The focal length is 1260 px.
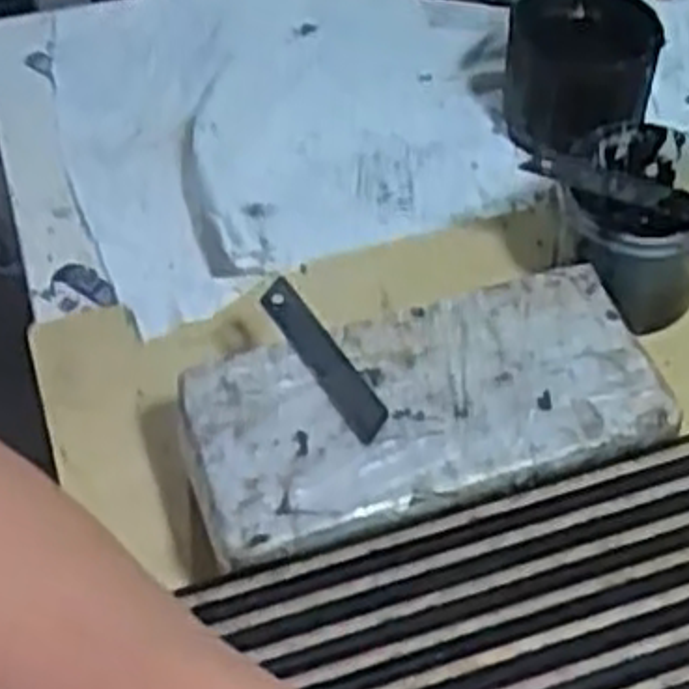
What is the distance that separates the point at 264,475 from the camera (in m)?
0.518

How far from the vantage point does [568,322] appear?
563 mm

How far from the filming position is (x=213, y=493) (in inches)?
20.33

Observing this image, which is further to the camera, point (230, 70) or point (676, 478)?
point (230, 70)

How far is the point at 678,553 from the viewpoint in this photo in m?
0.505

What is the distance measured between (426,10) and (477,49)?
0.154 feet

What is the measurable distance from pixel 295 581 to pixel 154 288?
23.6 cm

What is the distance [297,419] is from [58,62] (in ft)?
1.209

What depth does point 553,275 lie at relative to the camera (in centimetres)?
58.8

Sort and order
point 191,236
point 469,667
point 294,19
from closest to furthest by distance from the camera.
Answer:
point 469,667 → point 191,236 → point 294,19

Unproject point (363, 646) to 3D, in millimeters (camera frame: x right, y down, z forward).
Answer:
(7, 116, 480)

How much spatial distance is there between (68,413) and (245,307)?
10.3 centimetres

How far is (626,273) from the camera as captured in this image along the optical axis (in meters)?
0.606

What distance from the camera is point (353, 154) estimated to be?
2.453ft

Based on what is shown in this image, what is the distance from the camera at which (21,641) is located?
33.7 centimetres

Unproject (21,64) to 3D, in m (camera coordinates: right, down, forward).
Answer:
(-0.198, -0.172, 0.800)

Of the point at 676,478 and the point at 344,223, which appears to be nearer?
the point at 676,478

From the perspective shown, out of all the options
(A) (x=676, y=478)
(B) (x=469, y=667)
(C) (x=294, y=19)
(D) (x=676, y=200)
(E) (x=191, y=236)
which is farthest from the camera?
(C) (x=294, y=19)

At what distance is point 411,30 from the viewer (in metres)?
0.815

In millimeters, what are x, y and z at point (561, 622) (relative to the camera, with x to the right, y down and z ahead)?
(84, 109, 484)

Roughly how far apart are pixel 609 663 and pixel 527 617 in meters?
0.036

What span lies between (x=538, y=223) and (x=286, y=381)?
0.219 metres

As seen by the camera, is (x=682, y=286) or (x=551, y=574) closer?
(x=551, y=574)
